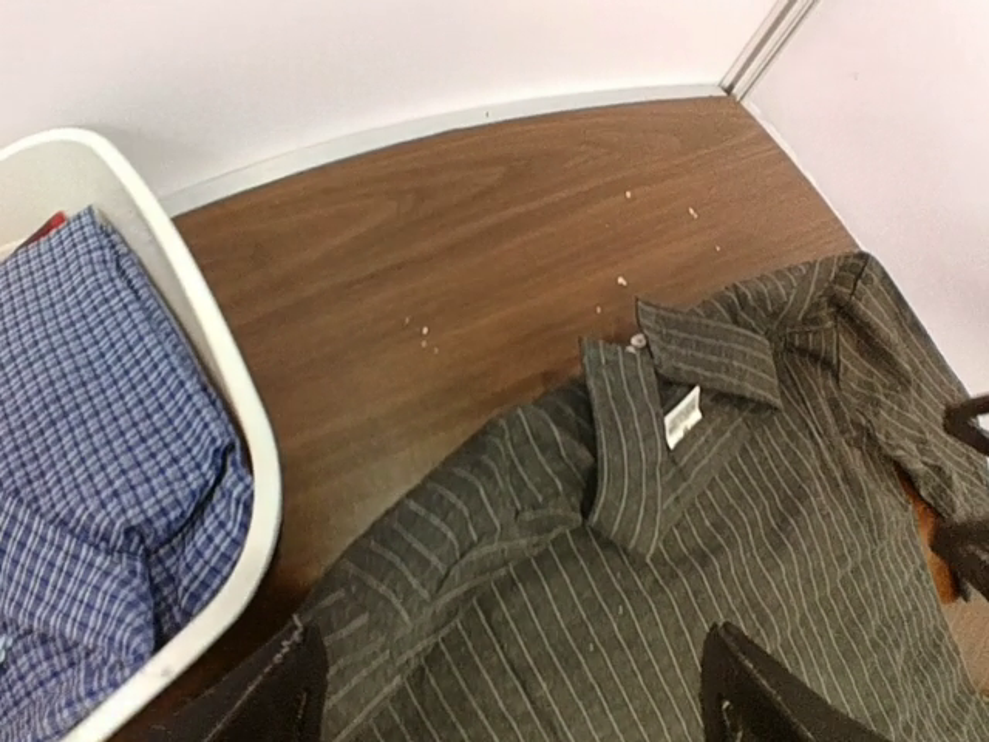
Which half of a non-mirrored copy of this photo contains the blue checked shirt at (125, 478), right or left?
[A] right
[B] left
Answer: [B] left
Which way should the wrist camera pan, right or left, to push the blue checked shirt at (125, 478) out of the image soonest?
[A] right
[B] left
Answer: [A] right
